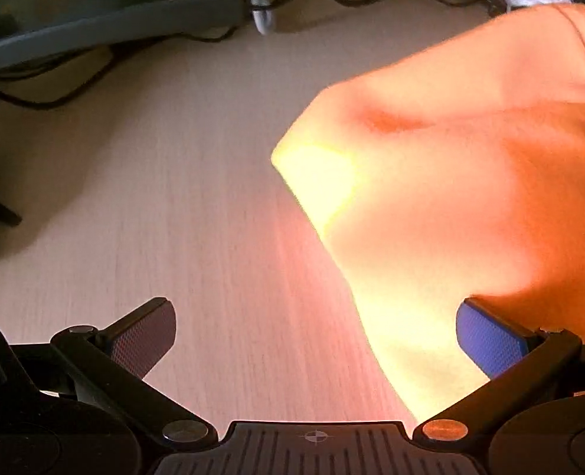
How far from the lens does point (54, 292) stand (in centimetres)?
20.8

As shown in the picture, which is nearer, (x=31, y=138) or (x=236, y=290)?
(x=236, y=290)

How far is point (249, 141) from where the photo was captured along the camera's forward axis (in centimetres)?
26.6

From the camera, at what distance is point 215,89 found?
0.294 m

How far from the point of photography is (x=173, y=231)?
0.753 feet

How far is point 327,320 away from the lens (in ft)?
0.664

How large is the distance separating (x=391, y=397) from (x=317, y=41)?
0.271m

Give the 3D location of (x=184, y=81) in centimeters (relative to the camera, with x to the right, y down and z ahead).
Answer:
(-7.9, -11.2, 30.1)

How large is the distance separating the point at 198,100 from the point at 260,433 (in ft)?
0.866

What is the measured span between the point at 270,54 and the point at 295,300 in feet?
0.663

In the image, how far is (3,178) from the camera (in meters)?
0.251

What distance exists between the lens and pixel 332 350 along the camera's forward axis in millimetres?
194

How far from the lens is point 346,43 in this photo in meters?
0.327

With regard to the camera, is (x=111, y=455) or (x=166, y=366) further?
(x=166, y=366)

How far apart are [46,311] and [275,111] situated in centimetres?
18.7

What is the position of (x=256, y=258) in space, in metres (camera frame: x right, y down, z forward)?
(-0.018, 0.010, 0.221)

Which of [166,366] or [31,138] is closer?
[166,366]

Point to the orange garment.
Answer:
[520,190]
